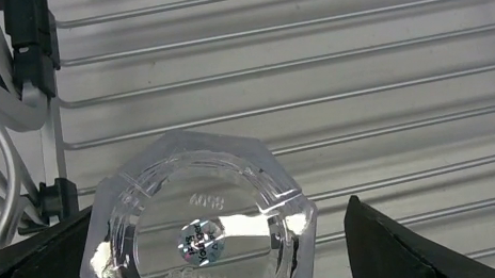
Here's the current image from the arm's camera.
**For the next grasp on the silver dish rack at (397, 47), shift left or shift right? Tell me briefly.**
I'd say right.

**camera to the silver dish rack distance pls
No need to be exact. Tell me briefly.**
It's roughly 28 cm from the lens.

